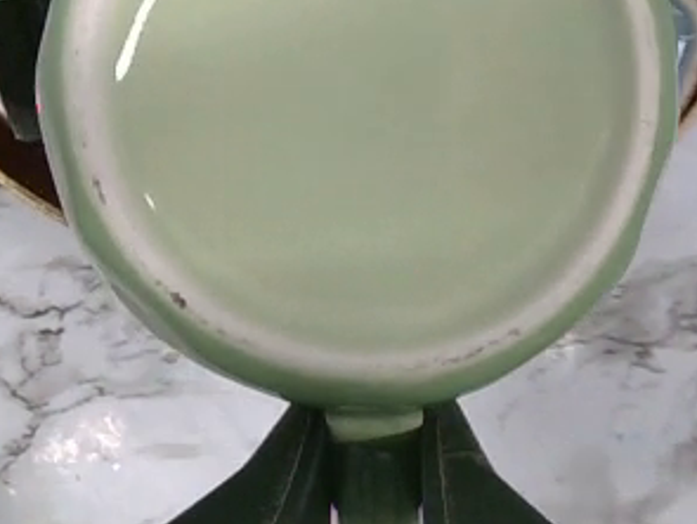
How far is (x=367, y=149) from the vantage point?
11.0 cm

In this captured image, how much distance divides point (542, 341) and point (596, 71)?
0.109 ft

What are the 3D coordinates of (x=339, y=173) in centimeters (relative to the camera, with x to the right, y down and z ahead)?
(-0.1, -1.0, 11.0)

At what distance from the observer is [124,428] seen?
0.303 meters

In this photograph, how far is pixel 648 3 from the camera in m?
0.109

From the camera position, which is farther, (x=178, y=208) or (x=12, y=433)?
(x=12, y=433)

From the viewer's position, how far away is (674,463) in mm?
348

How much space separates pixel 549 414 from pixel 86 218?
0.255 metres

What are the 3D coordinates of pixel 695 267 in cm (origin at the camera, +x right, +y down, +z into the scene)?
(13.0, 0.2, 33.7)

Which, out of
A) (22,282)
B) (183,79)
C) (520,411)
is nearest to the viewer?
(183,79)

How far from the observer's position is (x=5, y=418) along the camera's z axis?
0.968 feet

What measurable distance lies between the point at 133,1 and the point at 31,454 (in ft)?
0.742

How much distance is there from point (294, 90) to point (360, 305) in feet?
0.086

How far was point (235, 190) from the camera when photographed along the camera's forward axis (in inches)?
4.31

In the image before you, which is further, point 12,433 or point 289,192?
point 12,433

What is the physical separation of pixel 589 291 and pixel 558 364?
0.742 feet

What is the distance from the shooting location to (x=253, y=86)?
0.108m

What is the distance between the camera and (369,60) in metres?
0.108

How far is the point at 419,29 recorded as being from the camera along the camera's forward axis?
0.108 meters

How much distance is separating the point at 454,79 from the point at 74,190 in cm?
4.6

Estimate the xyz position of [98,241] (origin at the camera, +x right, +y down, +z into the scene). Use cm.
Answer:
(-2.9, -0.2, 10.9)

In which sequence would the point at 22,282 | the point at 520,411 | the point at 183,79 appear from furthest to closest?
1. the point at 520,411
2. the point at 22,282
3. the point at 183,79

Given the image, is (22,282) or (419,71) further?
(22,282)
